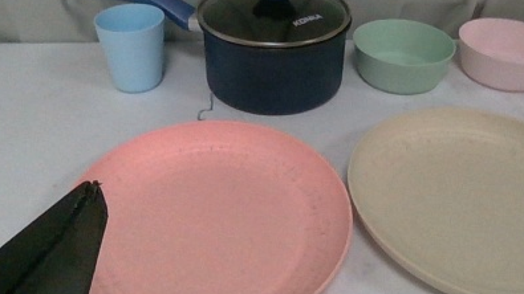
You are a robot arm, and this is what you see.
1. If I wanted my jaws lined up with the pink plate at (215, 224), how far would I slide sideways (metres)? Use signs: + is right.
-0.046
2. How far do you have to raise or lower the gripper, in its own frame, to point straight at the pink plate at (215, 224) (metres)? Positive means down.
0.256
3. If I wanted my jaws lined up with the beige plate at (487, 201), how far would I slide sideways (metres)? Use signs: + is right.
0.186
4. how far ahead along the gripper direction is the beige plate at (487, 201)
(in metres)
0.259
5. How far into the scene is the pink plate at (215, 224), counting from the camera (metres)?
0.436
